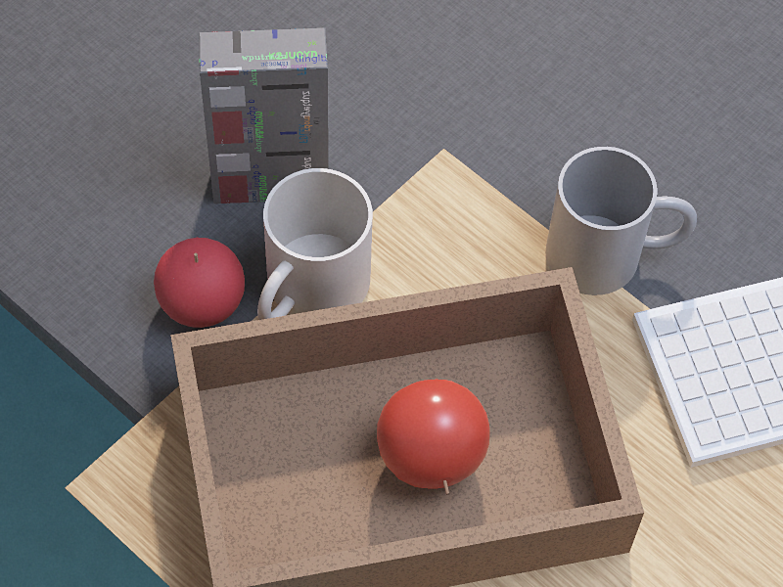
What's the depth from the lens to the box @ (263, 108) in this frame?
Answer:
about 1.38 m
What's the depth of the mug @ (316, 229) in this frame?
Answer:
about 1.47 m
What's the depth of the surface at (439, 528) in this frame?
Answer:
about 1.35 m
